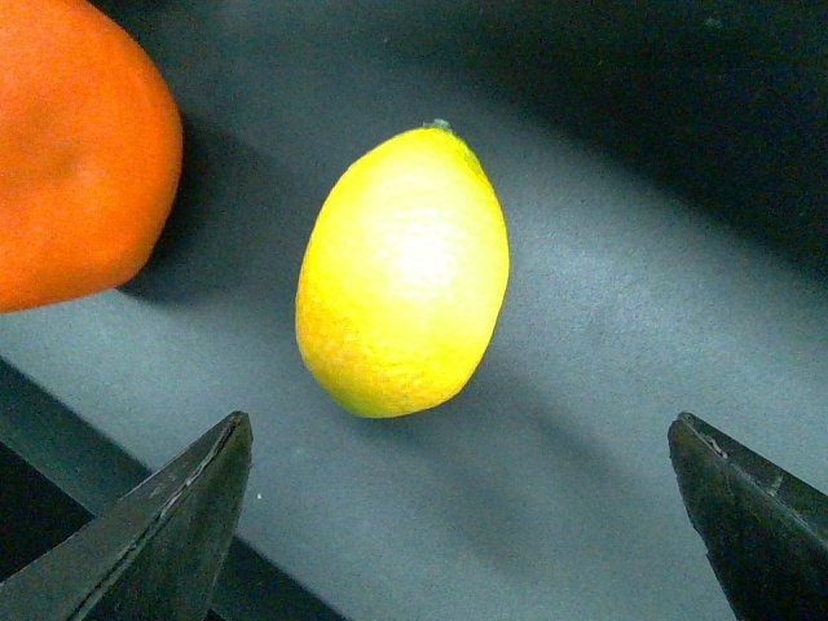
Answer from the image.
In a left-right flipped copy of this picture, which side would the orange at pixel [66, 155] be on relative to the lemon, left or right?
right
Which way should I push the orange at pixel [66, 155] to get it farther from the lemon: left or right, from the camera's view?
left
If objects in the photo were listed from top to bottom, which of the lemon or the orange at pixel [66, 155] would come later?
the lemon
